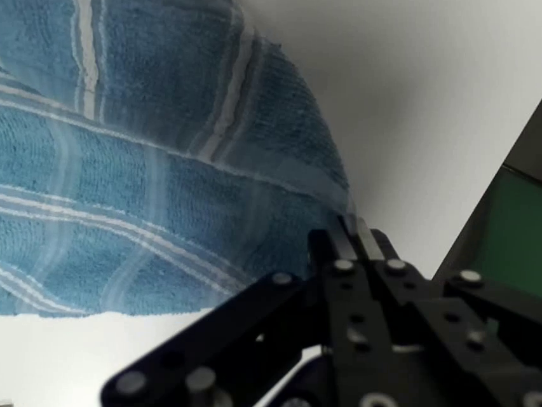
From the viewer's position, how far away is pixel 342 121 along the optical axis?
1.178ft

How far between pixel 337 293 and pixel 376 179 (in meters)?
0.311

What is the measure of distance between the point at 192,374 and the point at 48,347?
1.068 ft

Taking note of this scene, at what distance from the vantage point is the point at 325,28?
0.314m

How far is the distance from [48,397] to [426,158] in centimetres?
40.5

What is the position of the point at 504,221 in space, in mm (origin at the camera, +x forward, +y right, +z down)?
(856, 453, 35)

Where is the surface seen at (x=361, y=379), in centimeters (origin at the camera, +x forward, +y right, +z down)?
(7.9, 1.6, 3.2)

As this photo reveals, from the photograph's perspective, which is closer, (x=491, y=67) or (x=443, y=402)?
(x=443, y=402)

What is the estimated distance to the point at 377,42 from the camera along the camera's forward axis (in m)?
0.336

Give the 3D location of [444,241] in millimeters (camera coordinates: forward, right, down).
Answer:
(493, 194, 43)

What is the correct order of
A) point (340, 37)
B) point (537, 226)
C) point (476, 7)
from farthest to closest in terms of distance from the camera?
point (537, 226) → point (476, 7) → point (340, 37)

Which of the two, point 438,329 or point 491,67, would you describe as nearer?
point 438,329

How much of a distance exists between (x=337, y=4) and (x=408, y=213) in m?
0.225

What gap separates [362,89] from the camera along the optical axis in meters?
0.352

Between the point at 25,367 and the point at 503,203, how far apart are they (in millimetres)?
832

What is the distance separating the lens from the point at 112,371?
39.2 cm

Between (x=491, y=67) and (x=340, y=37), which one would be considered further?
(x=491, y=67)

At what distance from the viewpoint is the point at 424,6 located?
33.7 centimetres

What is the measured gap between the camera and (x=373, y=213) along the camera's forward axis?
427mm

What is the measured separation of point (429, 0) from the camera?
0.336 metres

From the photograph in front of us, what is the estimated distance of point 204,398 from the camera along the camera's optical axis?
0.085m

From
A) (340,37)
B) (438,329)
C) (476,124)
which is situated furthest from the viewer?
(476,124)

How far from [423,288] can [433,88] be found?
0.307 m
